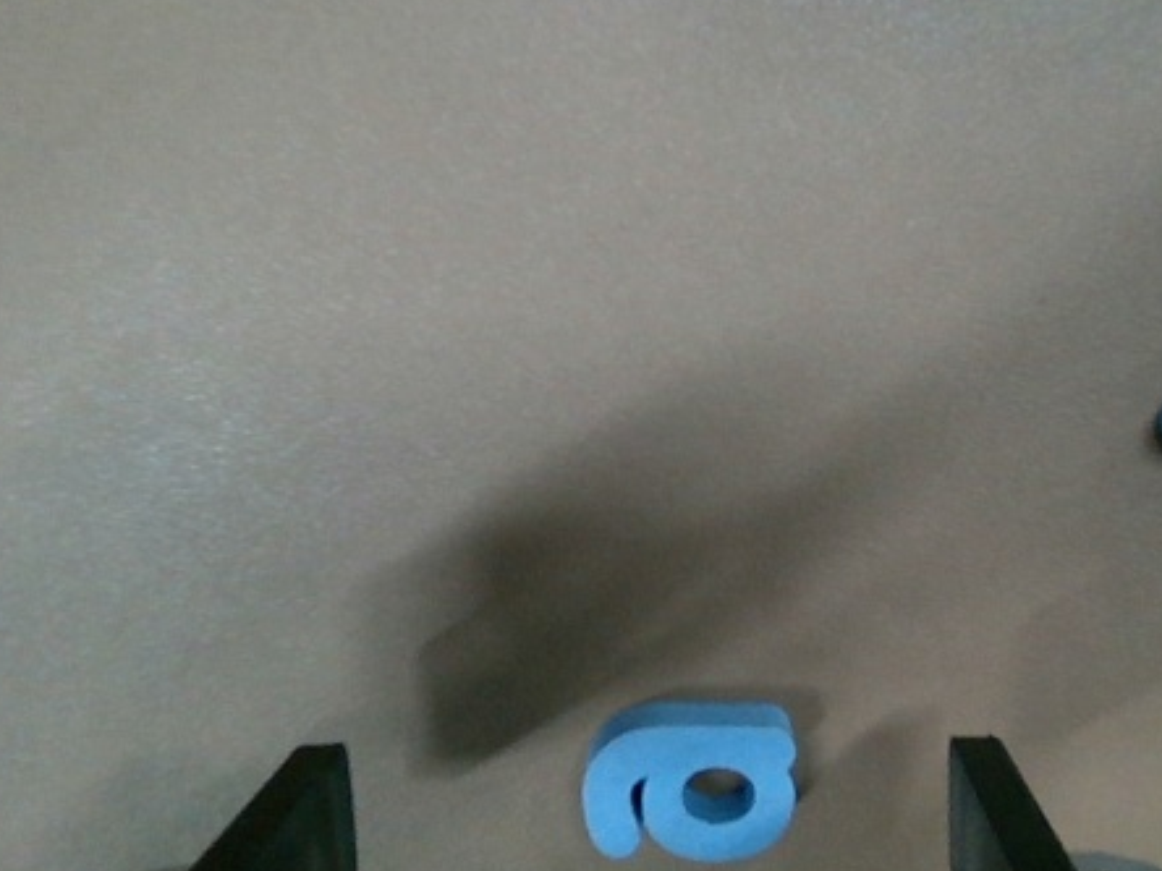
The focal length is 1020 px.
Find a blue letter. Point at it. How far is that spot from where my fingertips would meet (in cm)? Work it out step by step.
Where the fingertips would meet: pixel (653, 754), depth ≈ 16.4 cm
Blue letter: pixel (652, 749), depth ≈ 15.3 cm
Forward = object depth − fingertip depth = 15.3 − 16.4 = -1.1 cm
Right of the fingertips ≈ 0.1 cm
Down from the fingertips ≈ -0.5 cm
Straight-line distance = √(forward² + right² + down²) = √((-1.1)² + 0.1² + (-0.5)²) = 1.2 cm
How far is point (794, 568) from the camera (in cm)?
15.8
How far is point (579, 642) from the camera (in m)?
0.16
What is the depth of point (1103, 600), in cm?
16.0
